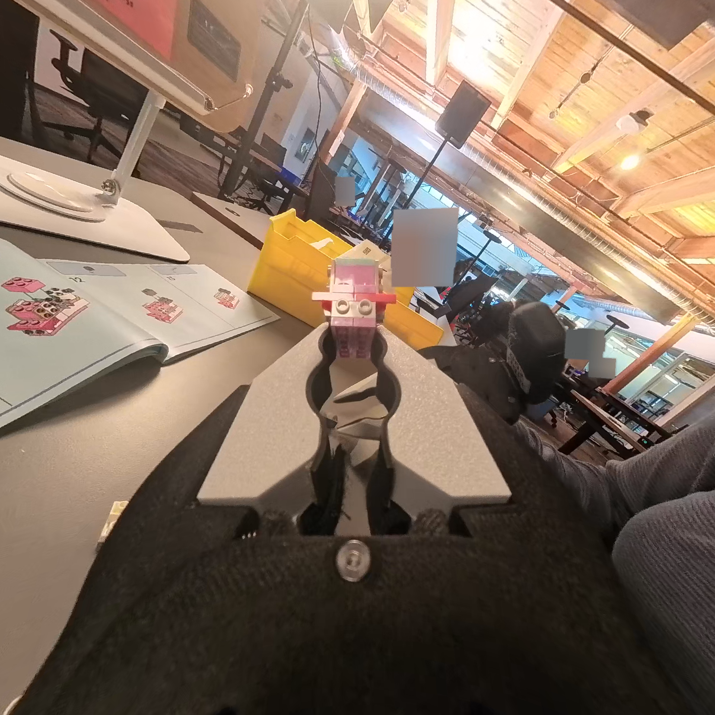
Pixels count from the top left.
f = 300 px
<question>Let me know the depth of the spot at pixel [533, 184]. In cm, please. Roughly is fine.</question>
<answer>About 495 centimeters.</answer>
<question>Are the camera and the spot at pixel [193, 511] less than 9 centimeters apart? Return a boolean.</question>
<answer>True</answer>
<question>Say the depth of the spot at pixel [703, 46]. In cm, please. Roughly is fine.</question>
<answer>About 233 centimeters.</answer>
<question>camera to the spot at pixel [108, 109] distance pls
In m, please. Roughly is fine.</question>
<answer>About 2.27 meters.</answer>
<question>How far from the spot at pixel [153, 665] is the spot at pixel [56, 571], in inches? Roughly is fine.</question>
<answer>About 4 inches.</answer>
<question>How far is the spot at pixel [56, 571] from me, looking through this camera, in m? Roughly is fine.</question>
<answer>About 0.11 meters.</answer>
